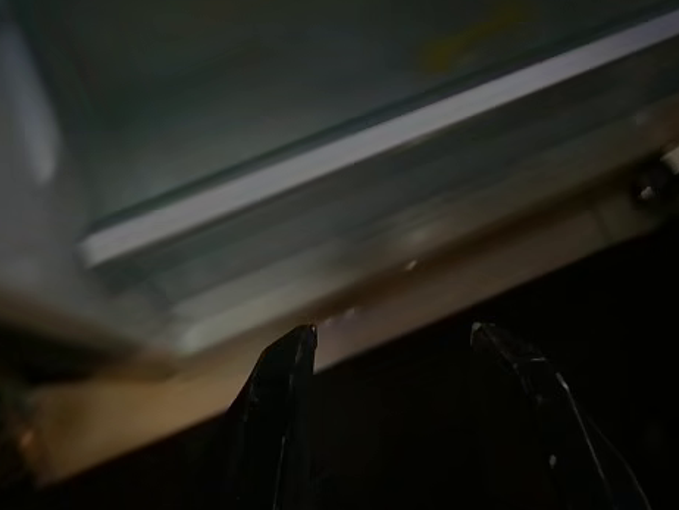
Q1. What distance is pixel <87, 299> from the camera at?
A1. Measured from the camera, pixel <87, 299> is 284 millimeters away.

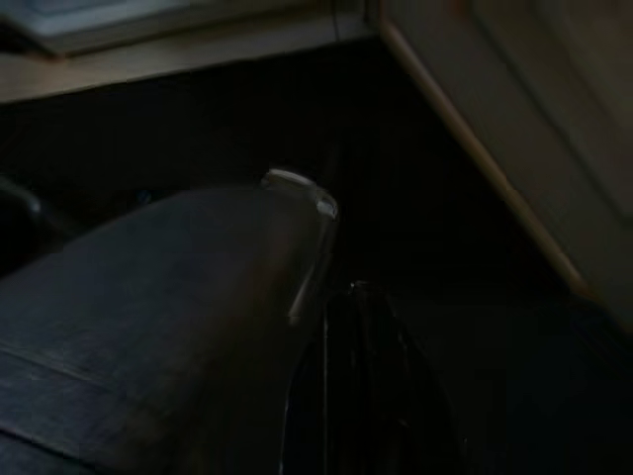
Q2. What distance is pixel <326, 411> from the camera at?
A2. Measured from the camera, pixel <326, 411> is 67 millimeters away.

